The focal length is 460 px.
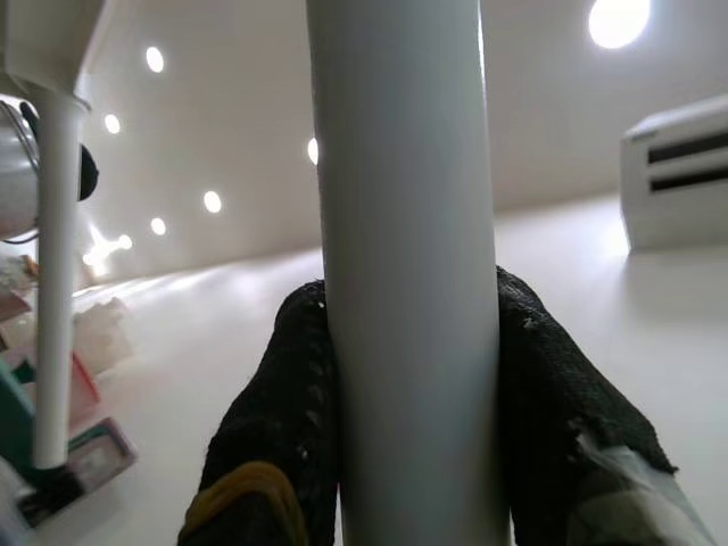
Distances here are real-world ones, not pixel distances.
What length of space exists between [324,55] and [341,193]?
2.1cm

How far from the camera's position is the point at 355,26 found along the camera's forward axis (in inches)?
2.55

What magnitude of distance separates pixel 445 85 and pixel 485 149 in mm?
12

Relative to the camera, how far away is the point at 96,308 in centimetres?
79.4

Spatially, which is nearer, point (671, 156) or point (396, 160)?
point (396, 160)

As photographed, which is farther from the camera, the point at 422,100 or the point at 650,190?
the point at 650,190

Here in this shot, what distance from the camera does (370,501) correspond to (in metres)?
0.072

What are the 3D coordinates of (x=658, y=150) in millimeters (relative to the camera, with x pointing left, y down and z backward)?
(-349, -139, -545)

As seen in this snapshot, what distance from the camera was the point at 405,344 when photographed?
6.7 centimetres

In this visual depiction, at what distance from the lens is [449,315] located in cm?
6.7

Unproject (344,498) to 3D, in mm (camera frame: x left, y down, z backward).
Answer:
(3, 38, -75)

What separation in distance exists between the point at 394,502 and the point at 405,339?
0.085ft

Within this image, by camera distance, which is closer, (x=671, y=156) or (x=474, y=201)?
(x=474, y=201)

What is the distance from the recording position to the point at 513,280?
0.084m

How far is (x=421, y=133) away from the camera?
0.217 ft

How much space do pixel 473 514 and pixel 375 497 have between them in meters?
0.015

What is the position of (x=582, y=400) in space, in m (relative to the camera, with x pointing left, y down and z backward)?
(-0.027, 0.017, -0.057)

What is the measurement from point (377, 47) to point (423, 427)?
0.180 feet

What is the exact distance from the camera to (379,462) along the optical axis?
0.071 meters

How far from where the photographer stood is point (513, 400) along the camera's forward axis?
67 mm
